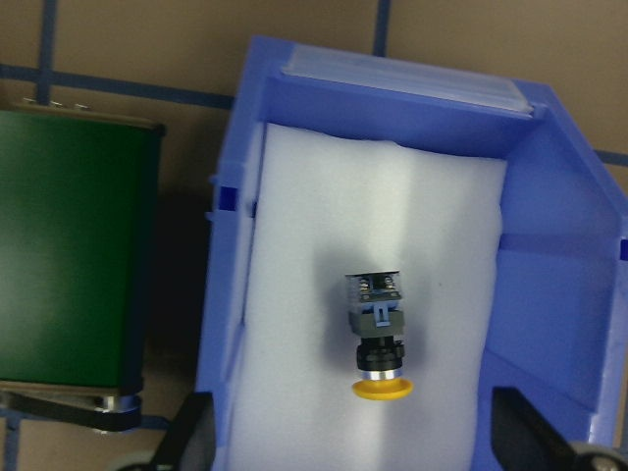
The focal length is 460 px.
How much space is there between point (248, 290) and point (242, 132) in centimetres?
12.6

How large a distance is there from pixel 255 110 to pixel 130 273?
0.382 ft

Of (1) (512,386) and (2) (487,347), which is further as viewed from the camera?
(2) (487,347)

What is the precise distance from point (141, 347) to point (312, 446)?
13.5 centimetres

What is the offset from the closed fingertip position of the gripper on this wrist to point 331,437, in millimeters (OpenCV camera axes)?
(-1, 80, 152)

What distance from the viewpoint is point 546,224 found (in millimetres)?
276

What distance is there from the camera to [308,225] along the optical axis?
0.307 meters

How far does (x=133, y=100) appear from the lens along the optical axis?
1.057 feet

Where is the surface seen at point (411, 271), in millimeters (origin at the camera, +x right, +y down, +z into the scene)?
(66, 24, 314)

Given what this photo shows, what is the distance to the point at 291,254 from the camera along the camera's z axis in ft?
1.005

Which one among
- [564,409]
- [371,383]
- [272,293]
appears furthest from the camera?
[272,293]

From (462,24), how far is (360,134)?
126mm

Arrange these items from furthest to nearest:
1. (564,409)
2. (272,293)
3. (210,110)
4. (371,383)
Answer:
(210,110) → (272,293) → (371,383) → (564,409)

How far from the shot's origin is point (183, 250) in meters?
0.328

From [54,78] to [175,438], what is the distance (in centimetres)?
29.6

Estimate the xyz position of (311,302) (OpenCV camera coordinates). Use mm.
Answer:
(-2, 44, 308)

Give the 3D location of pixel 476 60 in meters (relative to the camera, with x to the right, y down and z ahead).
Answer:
(0.122, -0.134, 0.344)

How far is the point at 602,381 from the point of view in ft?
0.731

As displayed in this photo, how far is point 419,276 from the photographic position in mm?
314

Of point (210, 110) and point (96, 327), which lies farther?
point (210, 110)

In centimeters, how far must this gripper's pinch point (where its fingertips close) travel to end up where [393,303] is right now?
12.8

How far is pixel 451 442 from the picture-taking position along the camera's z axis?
320mm

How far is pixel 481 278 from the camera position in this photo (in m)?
0.318

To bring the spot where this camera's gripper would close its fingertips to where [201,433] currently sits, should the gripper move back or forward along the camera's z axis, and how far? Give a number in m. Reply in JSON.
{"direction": "back", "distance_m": 0.029}

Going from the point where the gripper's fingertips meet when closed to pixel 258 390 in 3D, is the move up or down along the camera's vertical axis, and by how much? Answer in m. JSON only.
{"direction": "down", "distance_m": 0.045}

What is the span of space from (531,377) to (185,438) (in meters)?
0.226
